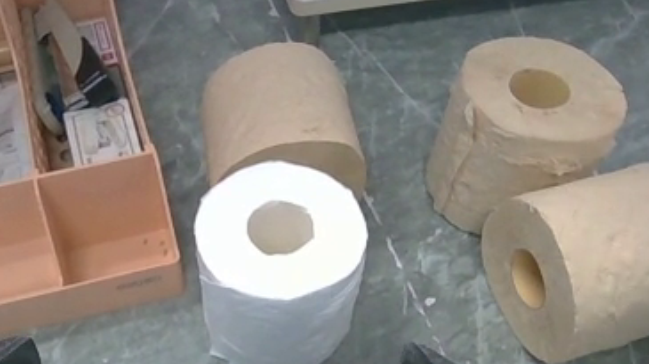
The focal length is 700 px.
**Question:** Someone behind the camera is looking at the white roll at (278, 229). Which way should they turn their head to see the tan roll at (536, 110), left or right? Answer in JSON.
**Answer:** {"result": "right"}

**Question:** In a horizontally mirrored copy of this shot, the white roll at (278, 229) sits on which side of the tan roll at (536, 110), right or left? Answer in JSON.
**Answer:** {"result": "right"}

